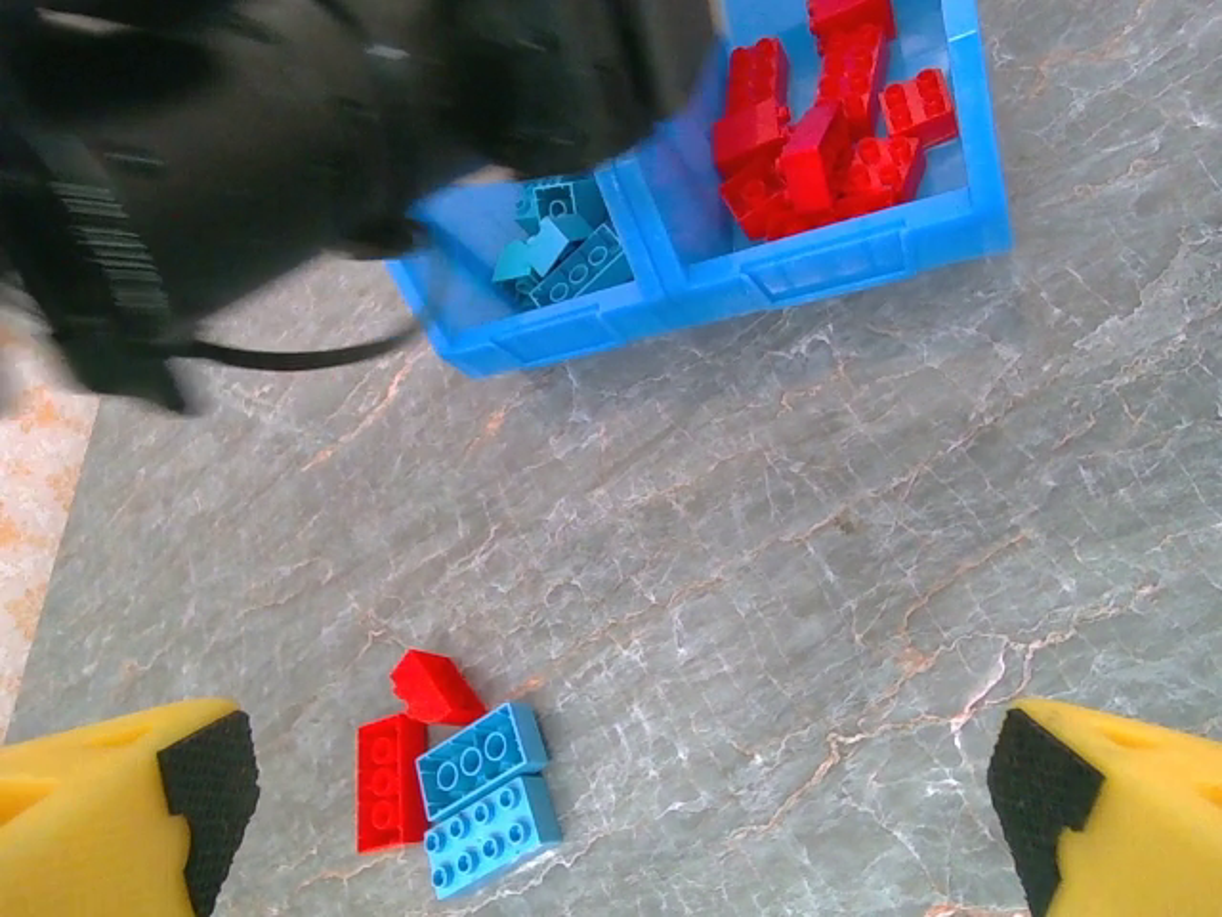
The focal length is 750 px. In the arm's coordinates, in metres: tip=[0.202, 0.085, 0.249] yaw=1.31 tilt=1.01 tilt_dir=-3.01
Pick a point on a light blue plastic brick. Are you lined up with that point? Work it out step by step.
Light blue plastic brick: at (499, 749)
Where the gripper would land, going straight down: (951, 779)
Gap right in the image: about -0.205 m
Gap up in the image: about 0.016 m
Image right, in the arm's axes = (cos(yaw), sin(yaw)) = (cos(1.31), sin(1.31)) = (0.258, 0.966)
Image up, in the arm's axes = (-sin(yaw), cos(yaw)) = (-0.966, 0.258)
Move = gap right * image right + gap up * image up = -0.205 * (0.258, 0.966) + 0.016 * (-0.966, 0.258) = (-0.068, -0.194) m
Target = tip + move = (0.202, 0.085) + (-0.068, -0.194) = (0.134, -0.109) m
Distance to move = sqrt((-0.068)^2 + (-0.194)^2) = 0.206 m
Lined up (within 0.02 m)? 0.206 >= 0.02, so no
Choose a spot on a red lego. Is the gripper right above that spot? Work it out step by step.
Red lego: at (392, 820)
Where the gripper would land, going straight down: (951, 779)
Gap right in the image: about -0.267 m
Gap up in the image: about -0.016 m
Image right, in the arm's axes = (cos(yaw), sin(yaw)) = (cos(1.31), sin(1.31)) = (0.258, 0.966)
Image up, in the arm's axes = (-sin(yaw), cos(yaw)) = (-0.966, 0.258)
Move = gap right * image right + gap up * image up = -0.267 * (0.258, 0.966) + (-0.016) * (-0.966, 0.258) = (-0.053, -0.262) m
Target = tip + move = (0.202, 0.085) + (-0.053, -0.262) = (0.149, -0.177) m
Distance to move = sqrt((-0.053)^2 + (-0.262)^2) = 0.267 m
Lined up (within 0.02 m)? 0.267 >= 0.02, so no
